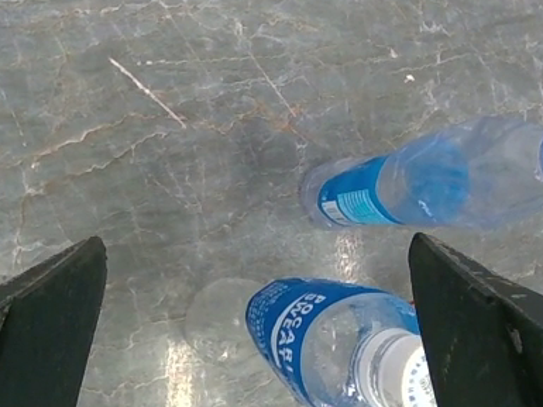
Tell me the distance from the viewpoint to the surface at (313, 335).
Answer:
22 centimetres
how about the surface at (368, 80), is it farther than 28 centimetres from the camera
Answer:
yes
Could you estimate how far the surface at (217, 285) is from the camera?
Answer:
38 centimetres
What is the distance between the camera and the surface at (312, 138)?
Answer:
43 centimetres
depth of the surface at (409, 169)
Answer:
30 centimetres
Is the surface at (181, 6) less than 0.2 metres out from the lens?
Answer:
no
